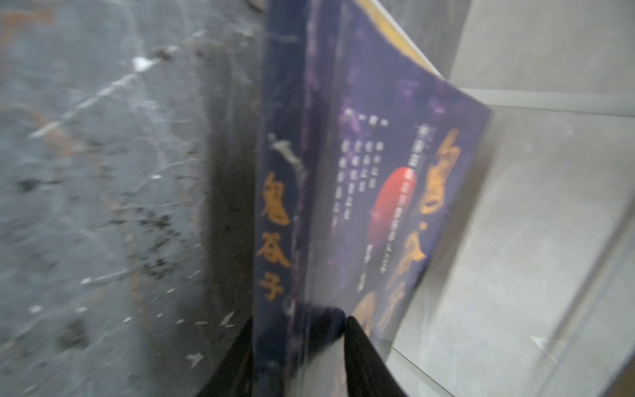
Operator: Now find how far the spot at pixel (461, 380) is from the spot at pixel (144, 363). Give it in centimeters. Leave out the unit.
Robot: 49.3
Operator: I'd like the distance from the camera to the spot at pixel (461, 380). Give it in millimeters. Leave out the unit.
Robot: 381
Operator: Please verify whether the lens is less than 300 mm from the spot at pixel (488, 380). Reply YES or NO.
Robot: NO
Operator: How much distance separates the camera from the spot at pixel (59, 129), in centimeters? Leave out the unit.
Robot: 6.4
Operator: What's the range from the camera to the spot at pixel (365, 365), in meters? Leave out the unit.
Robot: 0.066
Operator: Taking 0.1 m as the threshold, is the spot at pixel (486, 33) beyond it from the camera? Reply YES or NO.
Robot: YES
